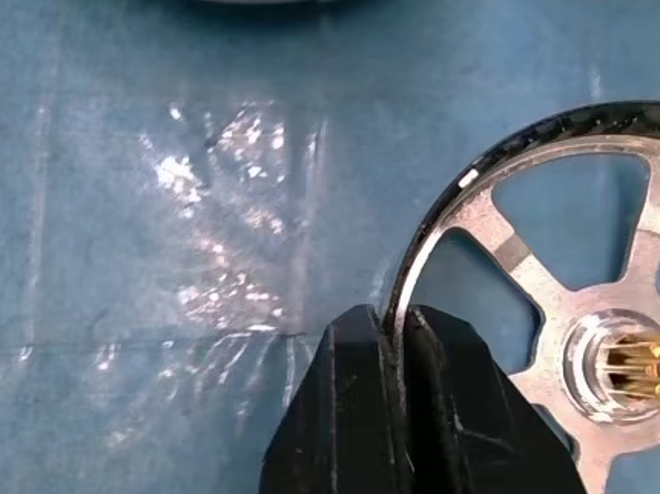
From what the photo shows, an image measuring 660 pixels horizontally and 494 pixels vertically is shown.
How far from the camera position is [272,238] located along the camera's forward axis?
0.115m

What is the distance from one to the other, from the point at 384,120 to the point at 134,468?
0.080 meters

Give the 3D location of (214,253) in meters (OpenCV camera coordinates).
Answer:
(-0.021, 0.001, 0.113)

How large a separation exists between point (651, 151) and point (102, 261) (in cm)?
10.3

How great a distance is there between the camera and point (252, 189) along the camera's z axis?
0.384 feet

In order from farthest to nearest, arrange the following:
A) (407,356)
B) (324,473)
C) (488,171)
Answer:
1. (488,171)
2. (407,356)
3. (324,473)

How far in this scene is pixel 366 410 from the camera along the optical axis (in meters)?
0.068

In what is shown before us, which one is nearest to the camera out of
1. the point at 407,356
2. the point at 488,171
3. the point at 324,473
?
the point at 324,473

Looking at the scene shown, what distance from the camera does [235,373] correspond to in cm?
10.8

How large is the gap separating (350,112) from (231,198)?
3.0 centimetres

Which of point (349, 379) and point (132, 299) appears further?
point (132, 299)

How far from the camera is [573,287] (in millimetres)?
111

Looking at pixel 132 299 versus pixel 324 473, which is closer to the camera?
pixel 324 473

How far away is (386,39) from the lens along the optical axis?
128 millimetres

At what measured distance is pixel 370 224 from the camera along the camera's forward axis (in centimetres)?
11.8

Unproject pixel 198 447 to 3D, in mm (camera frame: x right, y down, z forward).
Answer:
(-23, 35, 105)

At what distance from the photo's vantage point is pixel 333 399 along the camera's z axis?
69 millimetres

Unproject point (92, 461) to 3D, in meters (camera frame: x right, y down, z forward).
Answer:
(-0.040, 0.037, 0.103)

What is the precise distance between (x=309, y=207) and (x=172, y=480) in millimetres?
55

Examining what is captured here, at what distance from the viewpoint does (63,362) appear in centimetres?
10.6

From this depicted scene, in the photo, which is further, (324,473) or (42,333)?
(42,333)

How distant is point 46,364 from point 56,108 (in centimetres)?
4.9

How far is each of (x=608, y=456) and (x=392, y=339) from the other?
0.045 metres
